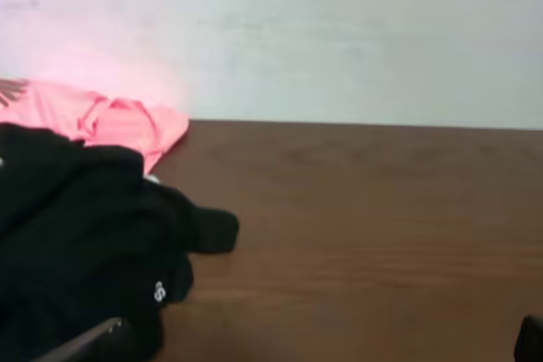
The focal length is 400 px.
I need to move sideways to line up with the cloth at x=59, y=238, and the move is 0.175 m left.
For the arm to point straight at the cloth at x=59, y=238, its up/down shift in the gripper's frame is 0.072 m down.
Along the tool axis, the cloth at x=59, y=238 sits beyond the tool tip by 0.157 m.
